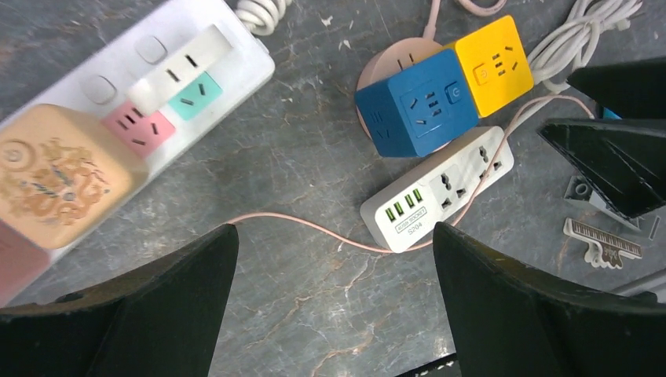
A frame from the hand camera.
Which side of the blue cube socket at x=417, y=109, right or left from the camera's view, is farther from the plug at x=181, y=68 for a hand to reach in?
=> Right
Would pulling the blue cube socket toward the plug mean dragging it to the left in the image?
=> Yes
